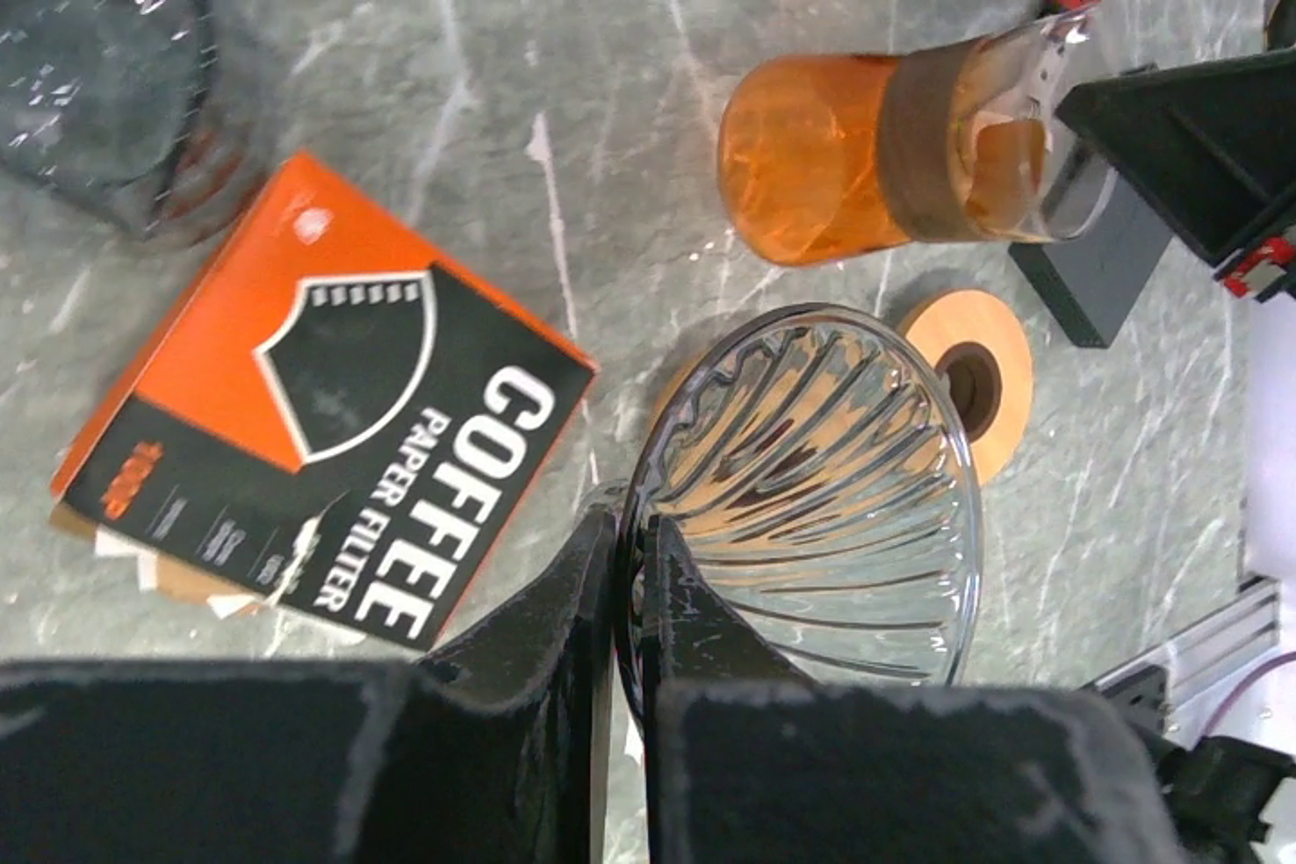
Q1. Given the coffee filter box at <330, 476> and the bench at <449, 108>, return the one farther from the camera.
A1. I think the bench.

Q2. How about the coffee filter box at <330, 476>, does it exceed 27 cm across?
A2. No

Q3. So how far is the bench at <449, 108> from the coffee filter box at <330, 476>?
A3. Close to 16.3 cm.

